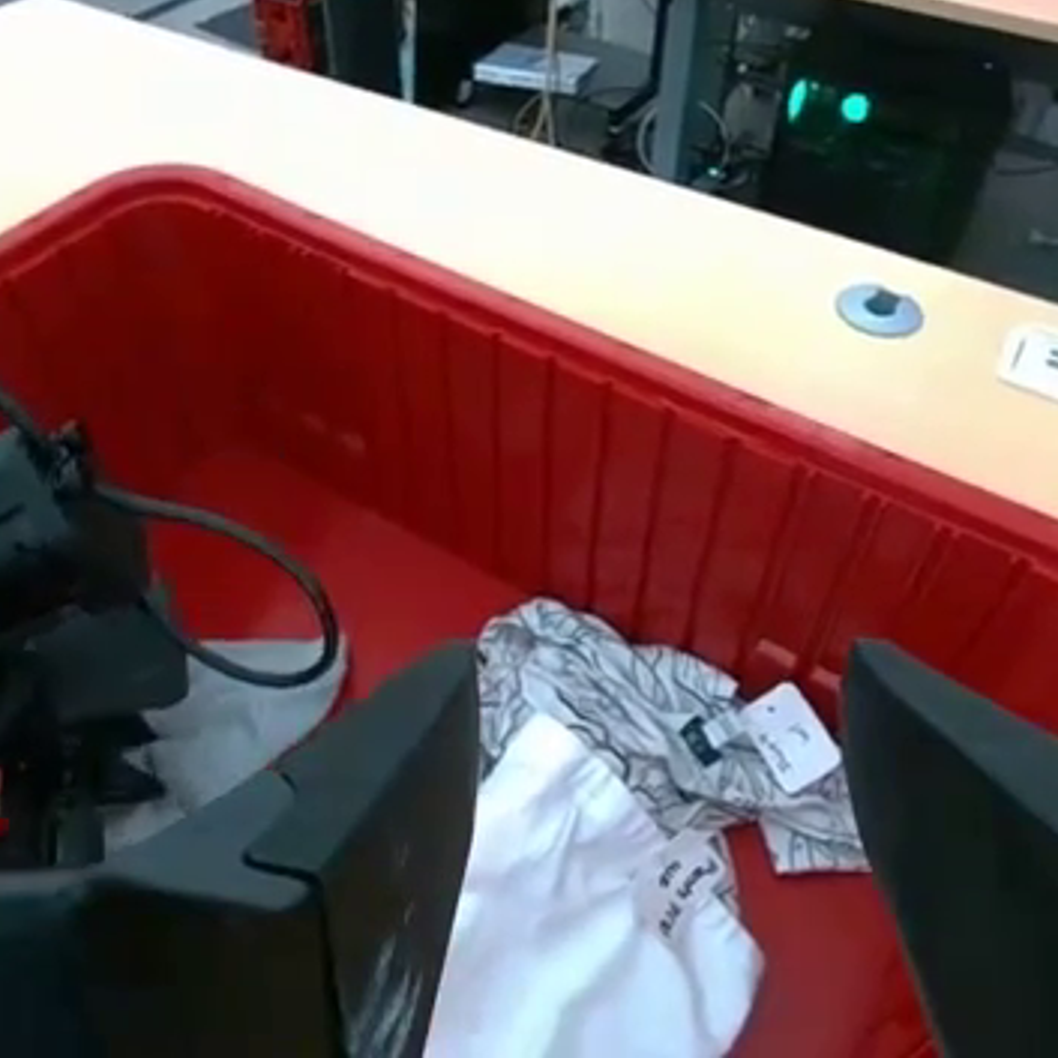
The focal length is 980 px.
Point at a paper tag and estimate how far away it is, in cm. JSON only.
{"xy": [789, 738], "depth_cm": 50.4}
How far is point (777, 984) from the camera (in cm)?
45.7
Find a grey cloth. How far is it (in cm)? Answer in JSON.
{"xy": [238, 723], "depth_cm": 54.1}
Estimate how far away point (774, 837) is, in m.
0.495
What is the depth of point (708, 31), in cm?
228.6
